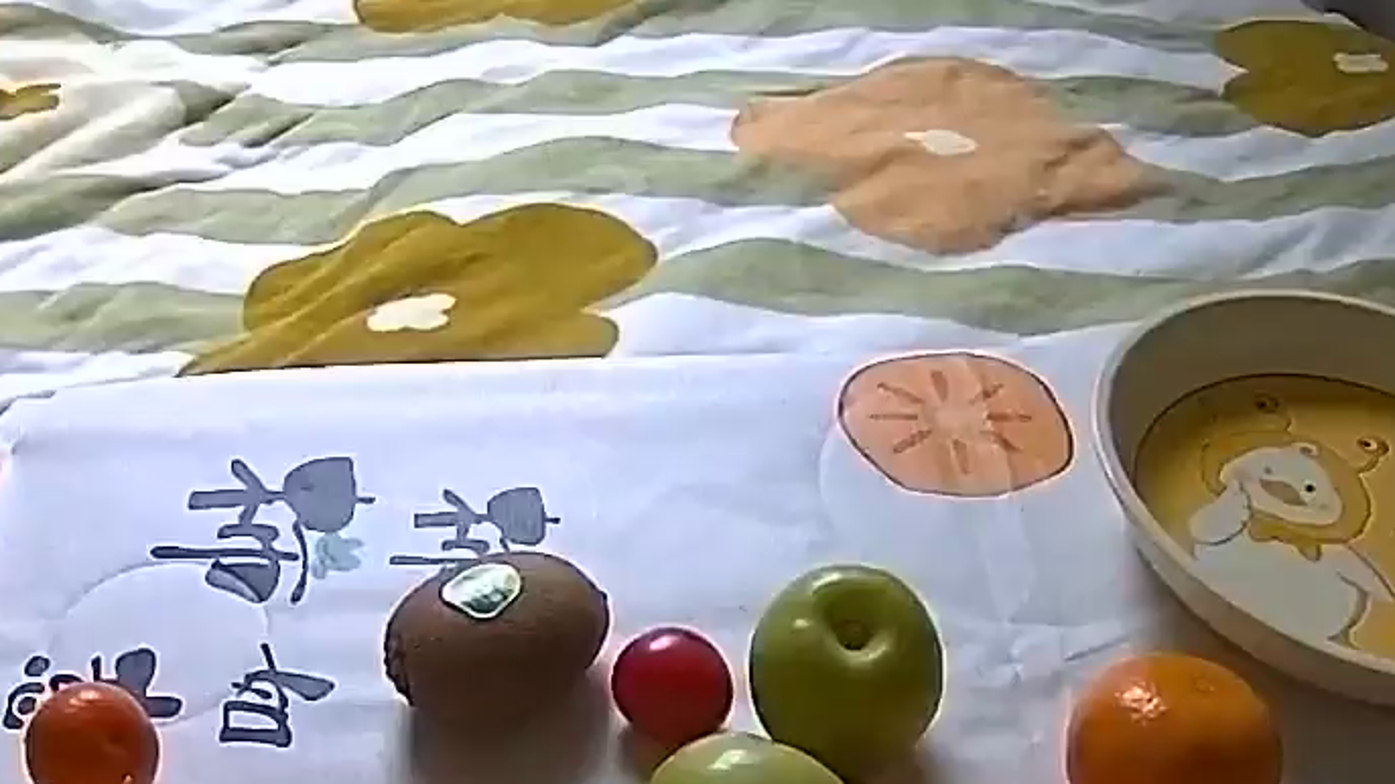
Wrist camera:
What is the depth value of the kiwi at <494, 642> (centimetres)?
39.8
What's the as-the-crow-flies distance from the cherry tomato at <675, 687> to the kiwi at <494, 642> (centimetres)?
4.9
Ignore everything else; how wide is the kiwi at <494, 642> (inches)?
2.3
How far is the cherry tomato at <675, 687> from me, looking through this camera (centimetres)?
40.0
